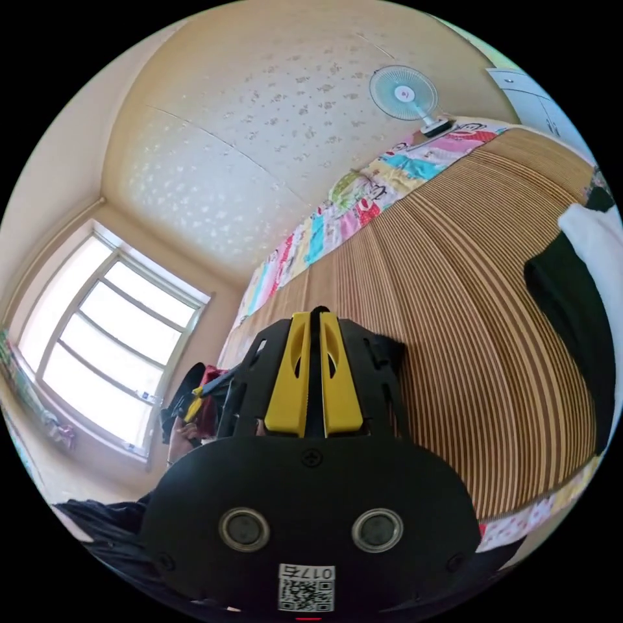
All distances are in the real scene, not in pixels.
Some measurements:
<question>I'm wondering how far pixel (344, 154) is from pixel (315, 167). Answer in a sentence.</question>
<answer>Between pixel (315, 167) and pixel (344, 154), the distance is 232 millimeters.</answer>
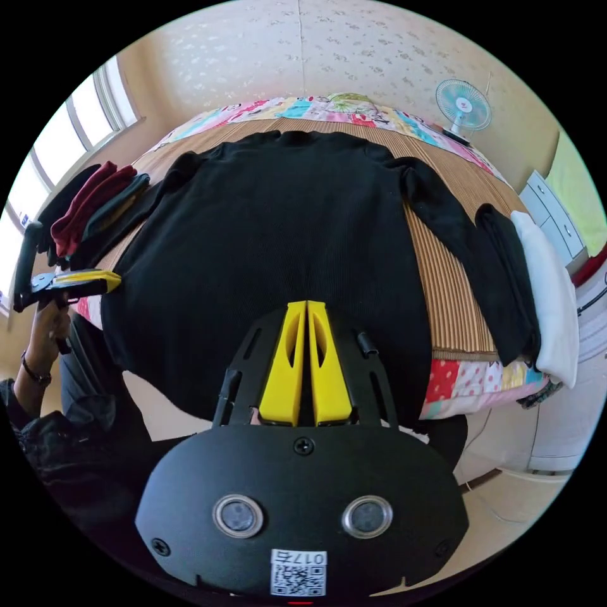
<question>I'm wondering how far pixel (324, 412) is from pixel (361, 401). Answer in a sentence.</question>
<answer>Between pixel (361, 401) and pixel (324, 412), the distance is 15 millimeters.</answer>
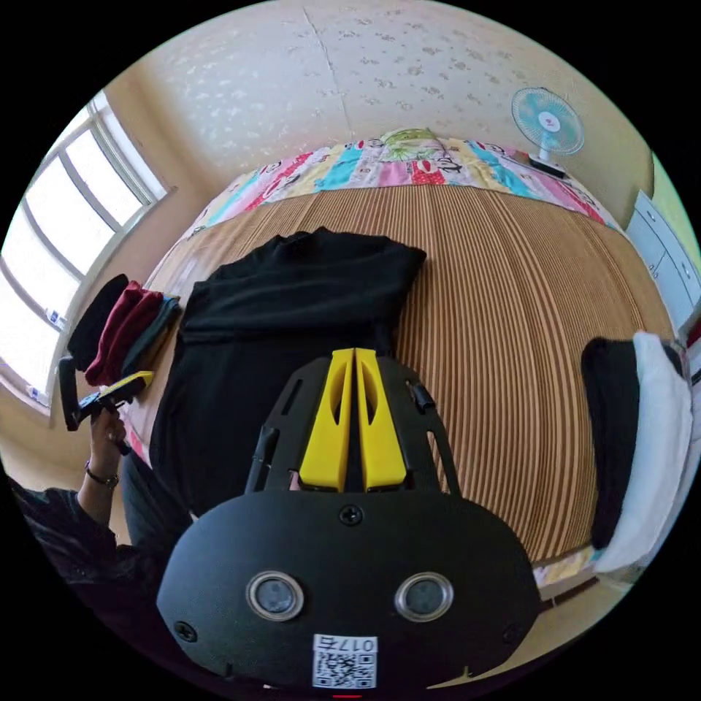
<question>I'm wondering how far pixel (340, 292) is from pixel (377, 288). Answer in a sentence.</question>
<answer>Between pixel (377, 288) and pixel (340, 292), the distance is 56 millimeters.</answer>
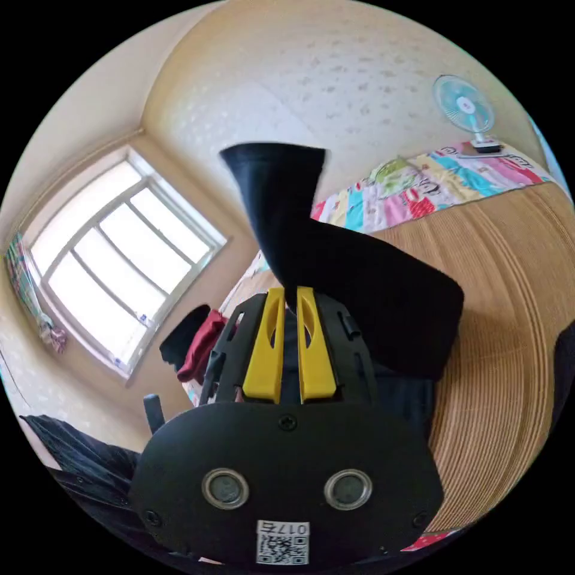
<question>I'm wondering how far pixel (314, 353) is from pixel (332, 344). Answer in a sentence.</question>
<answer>Between pixel (332, 344) and pixel (314, 353), the distance is 10 millimeters.</answer>
